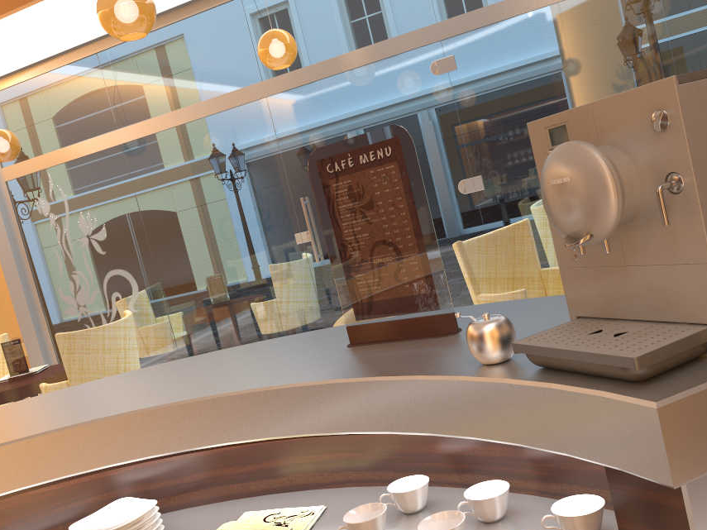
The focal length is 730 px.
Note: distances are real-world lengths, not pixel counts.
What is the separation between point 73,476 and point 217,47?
5748mm

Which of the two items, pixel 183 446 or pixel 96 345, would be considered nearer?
pixel 183 446

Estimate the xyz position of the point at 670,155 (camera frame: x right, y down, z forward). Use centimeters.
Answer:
(38, -13, 87)

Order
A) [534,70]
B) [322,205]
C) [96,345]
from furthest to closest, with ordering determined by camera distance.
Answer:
[534,70] → [96,345] → [322,205]

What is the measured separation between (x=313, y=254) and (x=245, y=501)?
5.13 meters

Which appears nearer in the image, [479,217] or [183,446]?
[183,446]

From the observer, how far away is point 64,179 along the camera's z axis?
7.48m

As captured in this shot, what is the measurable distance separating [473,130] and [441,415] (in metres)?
5.12

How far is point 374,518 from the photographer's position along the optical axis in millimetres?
1224

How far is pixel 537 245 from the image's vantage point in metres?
5.99

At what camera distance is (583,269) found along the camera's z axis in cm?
106

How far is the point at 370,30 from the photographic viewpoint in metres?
6.16

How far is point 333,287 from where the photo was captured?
6658mm

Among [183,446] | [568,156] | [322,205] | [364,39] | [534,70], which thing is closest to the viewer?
[568,156]

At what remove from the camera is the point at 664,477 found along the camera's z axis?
2.64 feet

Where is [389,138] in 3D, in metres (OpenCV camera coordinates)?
(0.07, -0.24, 1.40)

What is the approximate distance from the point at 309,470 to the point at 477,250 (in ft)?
11.1

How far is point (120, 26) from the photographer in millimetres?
3706

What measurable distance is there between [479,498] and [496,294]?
3112mm

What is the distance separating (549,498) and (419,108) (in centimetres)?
517

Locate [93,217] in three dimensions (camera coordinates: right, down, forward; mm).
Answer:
(-2647, -479, 7439)

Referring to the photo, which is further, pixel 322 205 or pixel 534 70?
pixel 534 70

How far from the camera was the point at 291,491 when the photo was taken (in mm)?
1569
